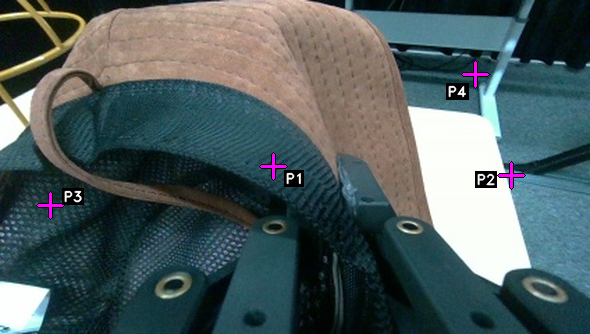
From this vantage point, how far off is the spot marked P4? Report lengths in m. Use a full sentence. The camera depth at the spot marked P4 is 1.78 m.
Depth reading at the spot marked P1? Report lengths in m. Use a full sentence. The camera sees the spot marked P1 at a depth of 0.08 m.
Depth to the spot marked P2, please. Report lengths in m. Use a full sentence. Along the camera's viewing axis, the spot marked P2 is 1.16 m out.
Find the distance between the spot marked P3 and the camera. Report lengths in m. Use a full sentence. Along the camera's viewing axis, the spot marked P3 is 0.12 m out.
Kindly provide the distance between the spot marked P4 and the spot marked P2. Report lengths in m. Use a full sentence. A straight line from the spot marked P4 to the spot marked P2 would be 0.88 m long.
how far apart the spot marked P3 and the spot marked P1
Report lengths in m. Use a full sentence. The segment joining the spot marked P3 and the spot marked P1 has a length of 0.11 m.
